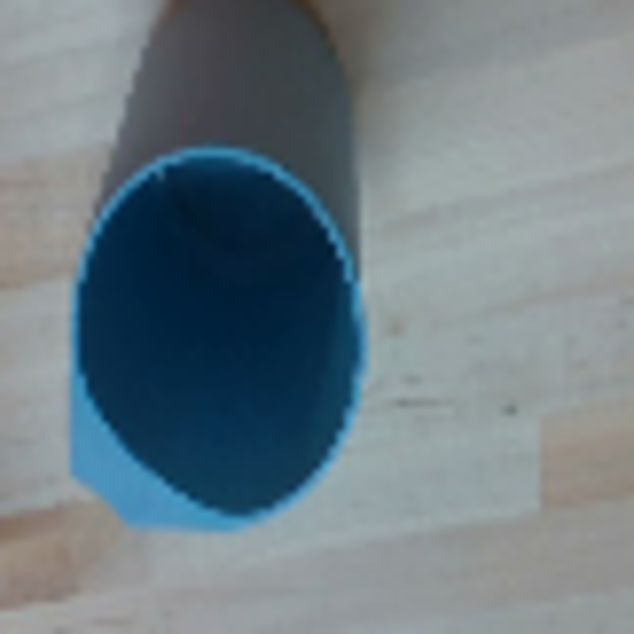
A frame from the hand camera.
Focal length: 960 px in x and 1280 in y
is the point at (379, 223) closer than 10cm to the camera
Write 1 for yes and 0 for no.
0

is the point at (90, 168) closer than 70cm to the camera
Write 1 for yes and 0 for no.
1

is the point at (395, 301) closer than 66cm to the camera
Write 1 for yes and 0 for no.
1

